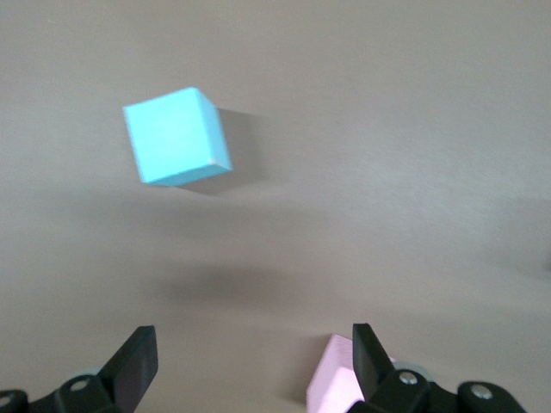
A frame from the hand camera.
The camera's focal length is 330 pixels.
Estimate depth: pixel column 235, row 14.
0.309 meters
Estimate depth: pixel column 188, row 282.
0.319 meters
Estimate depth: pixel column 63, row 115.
0.325 meters
